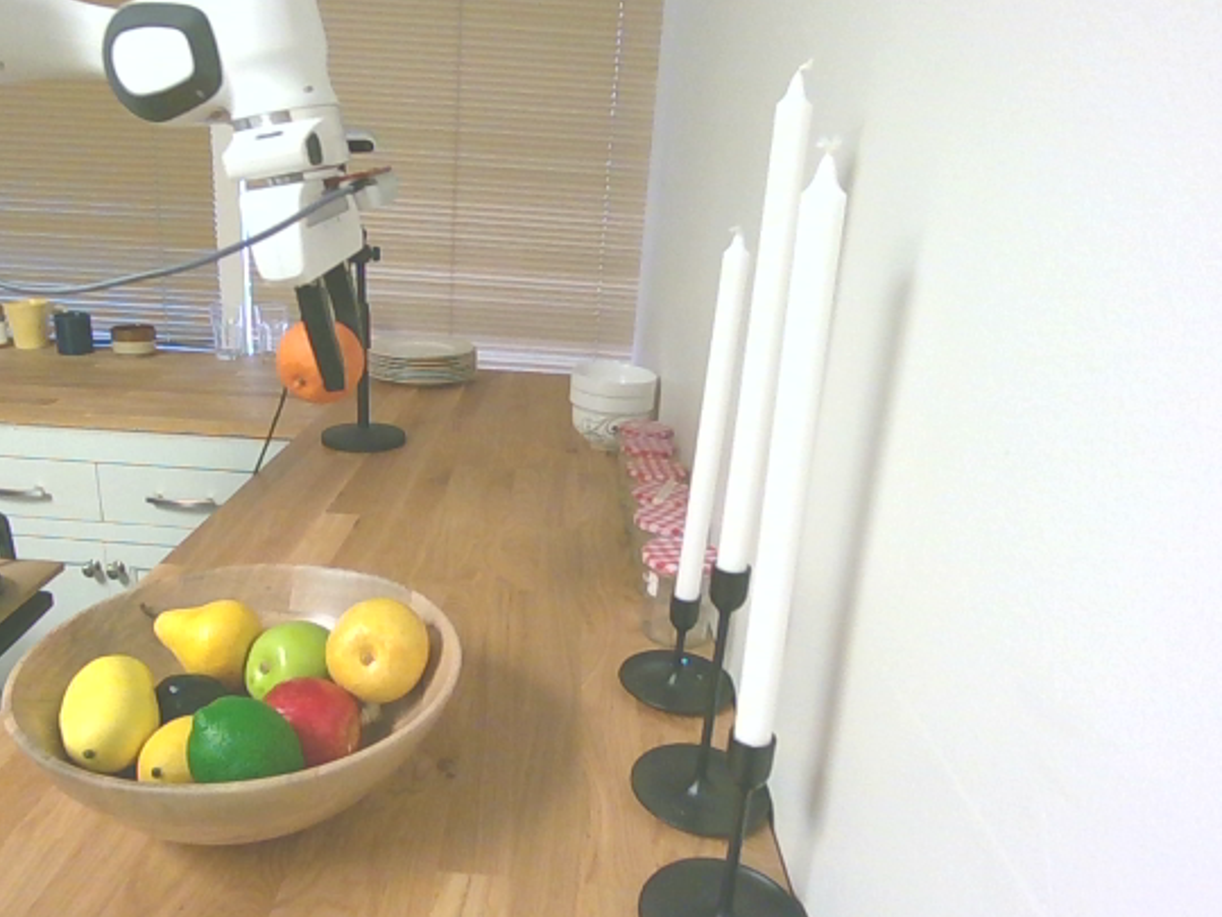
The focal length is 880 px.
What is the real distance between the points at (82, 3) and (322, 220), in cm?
32.4
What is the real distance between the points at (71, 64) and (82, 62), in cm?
1.0
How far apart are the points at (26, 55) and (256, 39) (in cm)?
26.5
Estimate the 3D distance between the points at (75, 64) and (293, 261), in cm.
34.5
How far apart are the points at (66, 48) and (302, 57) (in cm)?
27.5
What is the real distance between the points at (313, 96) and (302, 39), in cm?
4.0
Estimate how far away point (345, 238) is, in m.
0.773
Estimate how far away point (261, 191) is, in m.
0.656
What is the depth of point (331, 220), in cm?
74.0
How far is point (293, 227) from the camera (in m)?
0.656
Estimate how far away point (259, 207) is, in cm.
65.6
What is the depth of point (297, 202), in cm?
65.2
